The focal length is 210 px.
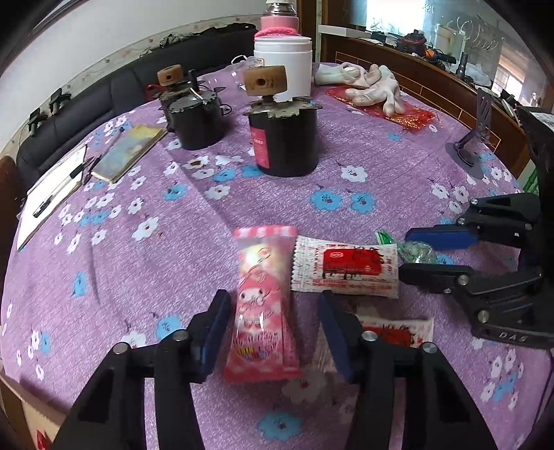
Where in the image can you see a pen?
(53, 194)

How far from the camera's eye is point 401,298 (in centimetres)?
12.2

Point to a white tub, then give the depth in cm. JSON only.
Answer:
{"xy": [298, 70], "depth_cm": 22.4}

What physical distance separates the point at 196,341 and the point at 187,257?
78 mm

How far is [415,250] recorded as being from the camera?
134mm

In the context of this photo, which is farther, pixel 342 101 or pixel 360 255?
pixel 342 101

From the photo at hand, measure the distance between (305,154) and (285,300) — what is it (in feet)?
0.386

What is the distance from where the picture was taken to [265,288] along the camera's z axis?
112 mm

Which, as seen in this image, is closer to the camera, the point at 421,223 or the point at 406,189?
the point at 421,223

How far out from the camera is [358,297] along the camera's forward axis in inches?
4.92

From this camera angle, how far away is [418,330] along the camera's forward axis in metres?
0.108

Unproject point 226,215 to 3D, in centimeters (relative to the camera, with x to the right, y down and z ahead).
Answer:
(-3.5, -1.7, 15.7)

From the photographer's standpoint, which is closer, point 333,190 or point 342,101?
point 333,190

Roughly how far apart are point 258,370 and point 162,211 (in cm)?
14.6

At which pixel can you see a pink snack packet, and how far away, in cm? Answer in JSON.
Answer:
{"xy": [262, 305], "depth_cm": 10.8}

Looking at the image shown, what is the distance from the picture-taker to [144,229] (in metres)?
0.156

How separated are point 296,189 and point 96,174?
270 mm

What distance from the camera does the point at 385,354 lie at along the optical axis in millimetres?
63

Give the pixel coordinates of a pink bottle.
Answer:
(278, 20)

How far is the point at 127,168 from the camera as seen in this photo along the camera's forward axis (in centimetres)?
20.9

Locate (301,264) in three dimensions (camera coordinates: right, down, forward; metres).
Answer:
(0.017, 0.016, 0.133)

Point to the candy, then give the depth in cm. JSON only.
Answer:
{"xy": [415, 250], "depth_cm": 13.3}

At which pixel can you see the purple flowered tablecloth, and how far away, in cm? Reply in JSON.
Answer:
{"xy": [138, 277], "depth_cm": 13.3}
